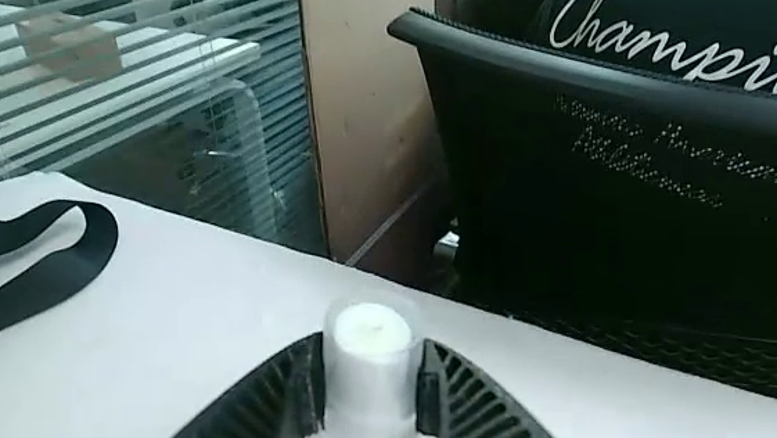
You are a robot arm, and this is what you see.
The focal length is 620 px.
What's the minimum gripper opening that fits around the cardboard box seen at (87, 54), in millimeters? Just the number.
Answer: 63
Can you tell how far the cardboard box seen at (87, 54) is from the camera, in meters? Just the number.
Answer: 0.861
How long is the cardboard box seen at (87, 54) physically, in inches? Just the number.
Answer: 5.9
